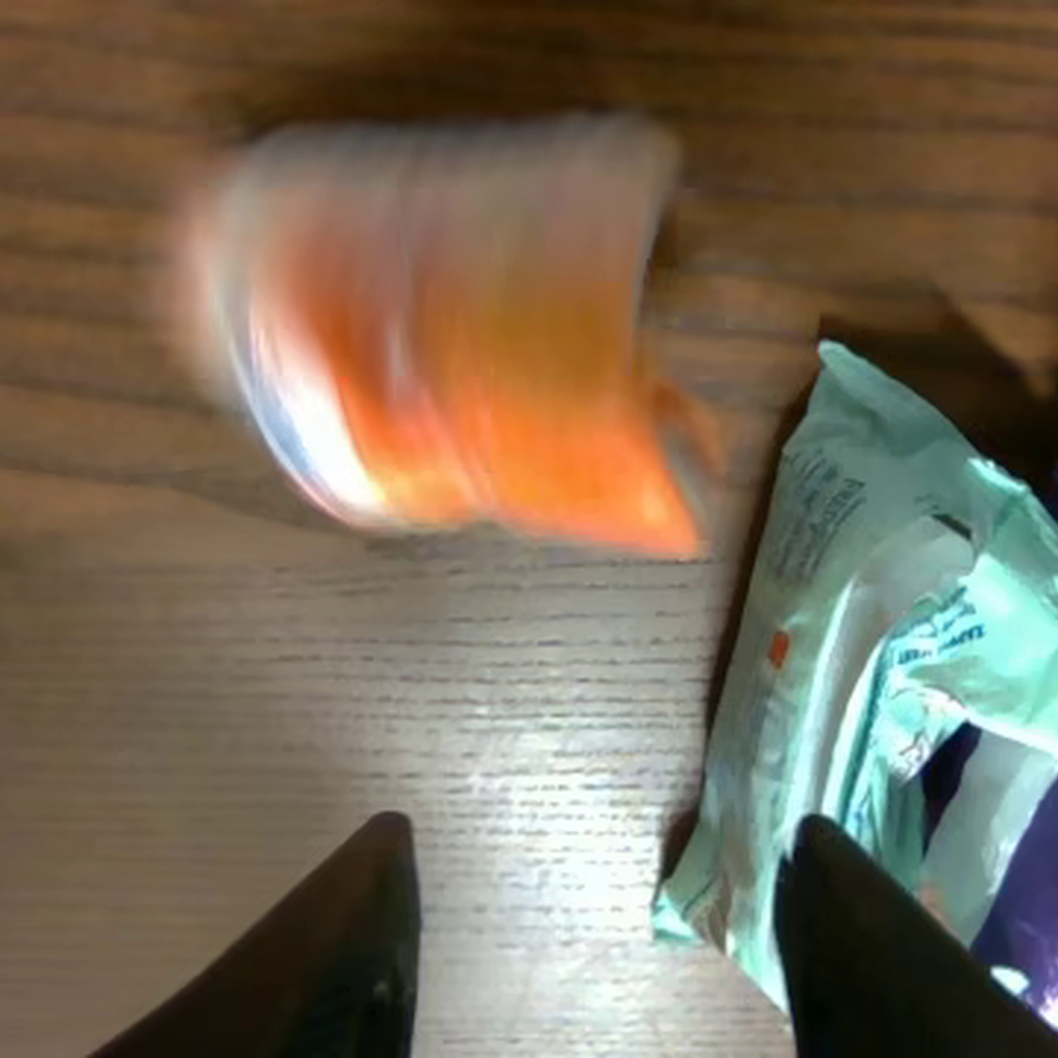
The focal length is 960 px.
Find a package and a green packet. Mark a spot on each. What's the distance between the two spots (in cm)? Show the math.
Package: pixel (521, 392), depth ≈ 15.2 cm
Green packet: pixel (921, 612), depth ≈ 13.1 cm
Offset in the image plane ≈ 6.6 cm
Depth offset = 15.2 - 13.1 = 2.1 cm
Total distance = √(offset in the image plane² + depth offset²) = √(6.6² + 2.1²) = 6.9 cm
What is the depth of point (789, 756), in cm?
14.2
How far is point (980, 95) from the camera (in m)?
0.16
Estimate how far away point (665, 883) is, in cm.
20.1
